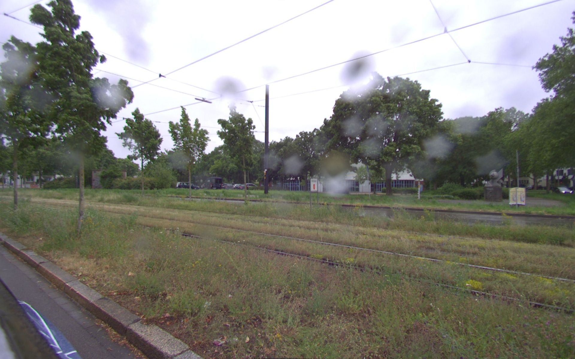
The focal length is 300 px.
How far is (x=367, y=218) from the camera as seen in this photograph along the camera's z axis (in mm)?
11132

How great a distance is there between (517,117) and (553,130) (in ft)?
139

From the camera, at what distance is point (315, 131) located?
1799 inches

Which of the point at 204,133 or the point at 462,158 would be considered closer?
the point at 204,133

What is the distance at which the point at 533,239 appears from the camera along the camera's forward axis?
25.1ft

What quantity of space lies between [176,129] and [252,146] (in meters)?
5.91

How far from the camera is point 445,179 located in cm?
4902

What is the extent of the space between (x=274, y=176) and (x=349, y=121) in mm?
23080

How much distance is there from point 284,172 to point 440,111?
25482 millimetres

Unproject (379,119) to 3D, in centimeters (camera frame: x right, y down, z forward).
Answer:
(857, -508, 2656)

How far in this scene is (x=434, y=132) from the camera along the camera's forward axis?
93.5 ft

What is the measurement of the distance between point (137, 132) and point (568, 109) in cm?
4176

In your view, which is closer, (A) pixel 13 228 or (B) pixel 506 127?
(A) pixel 13 228

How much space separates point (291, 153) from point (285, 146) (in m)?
7.25

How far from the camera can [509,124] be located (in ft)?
210

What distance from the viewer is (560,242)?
7.23 m

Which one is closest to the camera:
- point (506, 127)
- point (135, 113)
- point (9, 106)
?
point (9, 106)

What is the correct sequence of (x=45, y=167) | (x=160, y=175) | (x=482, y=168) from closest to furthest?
(x=160, y=175) → (x=482, y=168) → (x=45, y=167)

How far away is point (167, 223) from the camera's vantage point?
10.9 meters

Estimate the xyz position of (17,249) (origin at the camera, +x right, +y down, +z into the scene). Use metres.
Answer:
(-5.48, 1.43, 6.16)

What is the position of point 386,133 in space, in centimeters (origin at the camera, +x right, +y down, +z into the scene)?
(1035, -440, 2995)

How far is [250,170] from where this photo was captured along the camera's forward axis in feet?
58.5

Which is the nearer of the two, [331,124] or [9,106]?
[9,106]
